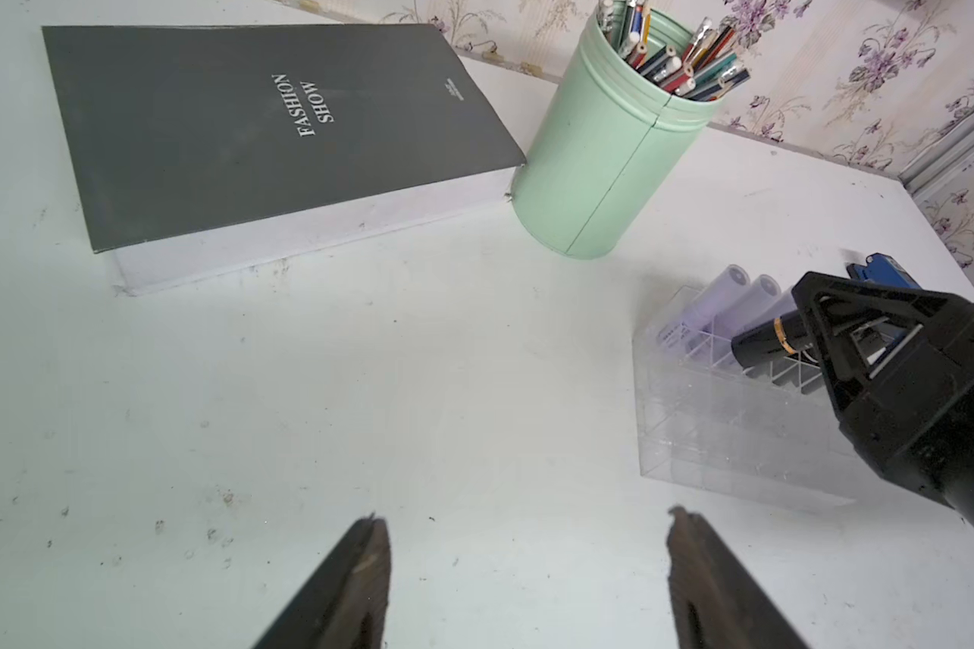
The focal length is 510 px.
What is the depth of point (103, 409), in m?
0.248
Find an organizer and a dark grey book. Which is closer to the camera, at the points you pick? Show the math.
Organizer: at (742, 435), depth ≈ 36.6 cm
Dark grey book: at (257, 145), depth ≈ 31.8 cm
Compare the depths: 31.8 < 36.6
Answer: dark grey book
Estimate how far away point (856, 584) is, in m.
0.347
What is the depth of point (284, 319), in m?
0.306
